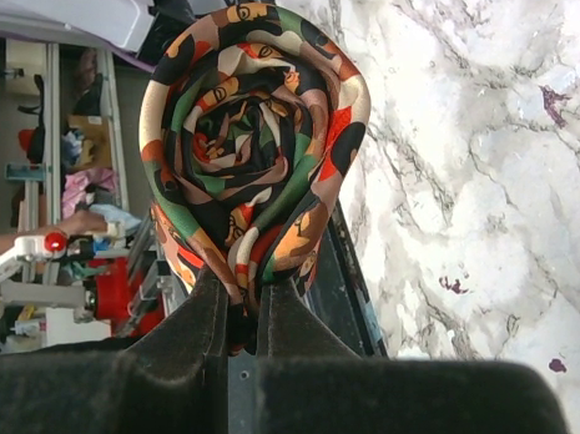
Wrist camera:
breadth of the cloth at pixel (x=255, y=112) - 2.0 inches
